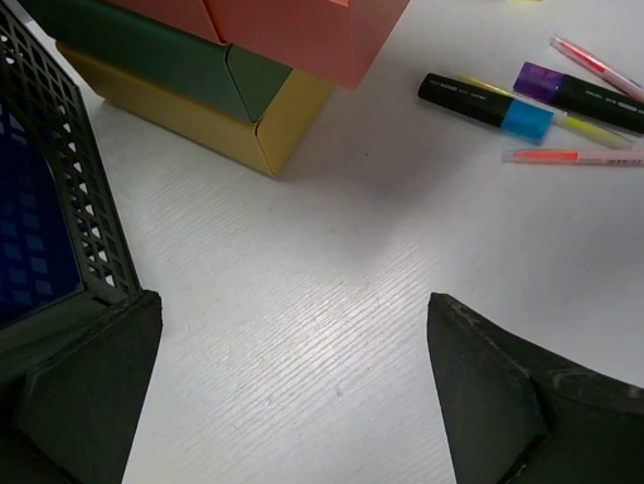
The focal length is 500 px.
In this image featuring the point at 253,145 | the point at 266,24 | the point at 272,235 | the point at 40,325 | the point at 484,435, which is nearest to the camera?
the point at 484,435

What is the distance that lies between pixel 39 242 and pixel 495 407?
0.363 meters

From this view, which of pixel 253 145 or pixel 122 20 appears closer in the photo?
pixel 122 20

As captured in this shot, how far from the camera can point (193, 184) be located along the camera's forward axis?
417 millimetres

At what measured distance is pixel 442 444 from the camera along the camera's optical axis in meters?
0.322

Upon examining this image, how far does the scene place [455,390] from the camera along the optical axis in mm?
119

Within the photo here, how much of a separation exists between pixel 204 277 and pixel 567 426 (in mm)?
341

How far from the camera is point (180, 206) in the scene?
411mm

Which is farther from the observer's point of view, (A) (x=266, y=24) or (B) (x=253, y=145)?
(B) (x=253, y=145)

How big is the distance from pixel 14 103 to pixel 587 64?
0.436 metres

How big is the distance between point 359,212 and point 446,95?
12.1cm

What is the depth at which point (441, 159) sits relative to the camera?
0.399m

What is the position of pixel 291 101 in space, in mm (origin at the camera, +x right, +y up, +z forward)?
(-23, 105, 369)

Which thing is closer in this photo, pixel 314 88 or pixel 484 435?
pixel 484 435

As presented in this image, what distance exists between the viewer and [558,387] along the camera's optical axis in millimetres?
77

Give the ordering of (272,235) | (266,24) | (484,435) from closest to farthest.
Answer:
(484,435), (266,24), (272,235)

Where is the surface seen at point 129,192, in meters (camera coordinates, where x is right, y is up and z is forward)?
(-0.166, 0.043, 0.421)

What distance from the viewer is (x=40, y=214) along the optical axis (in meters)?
0.379

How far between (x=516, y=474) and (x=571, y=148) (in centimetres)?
36.2

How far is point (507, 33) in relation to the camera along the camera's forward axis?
437mm

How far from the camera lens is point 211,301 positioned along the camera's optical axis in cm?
37.7

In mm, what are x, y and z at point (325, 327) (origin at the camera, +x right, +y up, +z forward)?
(3, -62, 360)

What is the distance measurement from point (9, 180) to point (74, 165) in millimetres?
47
